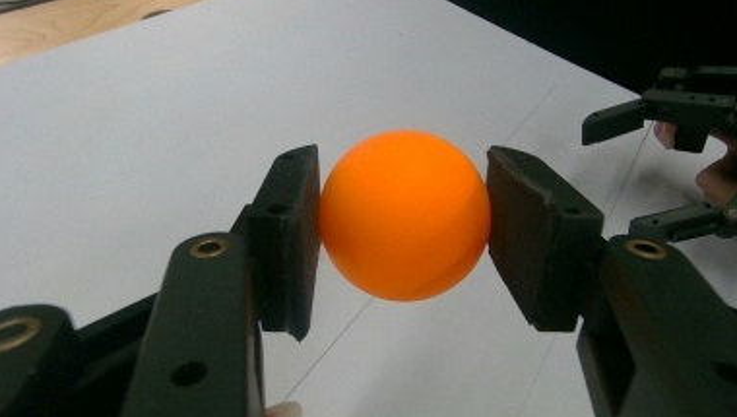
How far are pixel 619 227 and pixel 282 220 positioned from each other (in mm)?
291

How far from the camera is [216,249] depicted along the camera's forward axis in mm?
78

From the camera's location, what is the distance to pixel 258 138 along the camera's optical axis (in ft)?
0.951

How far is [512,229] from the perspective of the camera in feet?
0.314

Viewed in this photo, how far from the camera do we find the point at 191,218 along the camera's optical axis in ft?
0.787

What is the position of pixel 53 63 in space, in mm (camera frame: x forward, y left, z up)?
(306, 226, 104)

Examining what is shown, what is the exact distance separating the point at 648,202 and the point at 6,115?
45.0 centimetres

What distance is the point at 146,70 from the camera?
318 mm

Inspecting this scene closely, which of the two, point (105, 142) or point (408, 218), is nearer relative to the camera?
point (408, 218)

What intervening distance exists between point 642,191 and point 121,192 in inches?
14.55

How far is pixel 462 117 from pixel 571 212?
0.926ft

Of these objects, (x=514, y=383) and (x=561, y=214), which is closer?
(x=561, y=214)

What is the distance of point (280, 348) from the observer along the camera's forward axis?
201 mm

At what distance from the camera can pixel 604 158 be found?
0.346m

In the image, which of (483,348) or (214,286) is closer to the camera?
(214,286)

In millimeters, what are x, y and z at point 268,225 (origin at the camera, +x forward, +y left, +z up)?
(80, 19, -3)

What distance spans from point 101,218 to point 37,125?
9.2 cm

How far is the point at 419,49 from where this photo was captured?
0.408 m

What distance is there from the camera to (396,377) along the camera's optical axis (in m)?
0.202

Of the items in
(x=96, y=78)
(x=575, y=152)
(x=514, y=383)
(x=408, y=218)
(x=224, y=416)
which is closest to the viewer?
(x=224, y=416)

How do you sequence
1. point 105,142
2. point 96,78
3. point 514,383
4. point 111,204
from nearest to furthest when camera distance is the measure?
point 514,383, point 111,204, point 105,142, point 96,78

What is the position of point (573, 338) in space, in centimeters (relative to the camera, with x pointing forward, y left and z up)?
(23.2, -11.5, -7.3)

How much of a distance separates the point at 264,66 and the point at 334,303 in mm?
216
